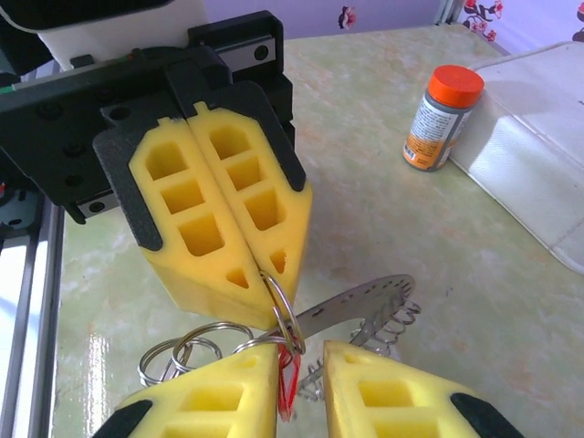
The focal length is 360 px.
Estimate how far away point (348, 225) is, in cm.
37.0
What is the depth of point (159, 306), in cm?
30.3
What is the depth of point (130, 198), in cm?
9.5
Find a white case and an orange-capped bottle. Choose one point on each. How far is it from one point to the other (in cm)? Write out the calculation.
White case: at (520, 146), depth ≈ 35.2 cm
Orange-capped bottle: at (454, 87), depth ≈ 34.5 cm
Offset across the image ≈ 8.9 cm
Depth offset = 35.2 - 34.5 = 0.7 cm
Straight-line distance = √(offset across the image² + depth offset²) = √(8.9² + 0.7²) = 8.9 cm
